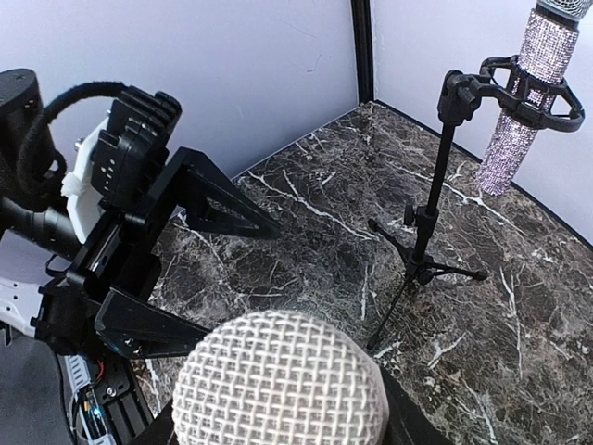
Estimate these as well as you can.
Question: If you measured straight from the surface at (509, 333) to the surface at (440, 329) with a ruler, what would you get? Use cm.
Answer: About 10.5 cm.

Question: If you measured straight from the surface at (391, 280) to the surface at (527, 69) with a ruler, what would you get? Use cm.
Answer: About 32.7 cm.

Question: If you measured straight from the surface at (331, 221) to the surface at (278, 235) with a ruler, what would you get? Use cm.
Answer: About 30.2 cm.

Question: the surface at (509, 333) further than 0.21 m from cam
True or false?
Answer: True.

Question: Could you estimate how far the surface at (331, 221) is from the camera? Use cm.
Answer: About 51.4 cm.

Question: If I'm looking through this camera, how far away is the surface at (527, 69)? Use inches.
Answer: About 6.8 in.

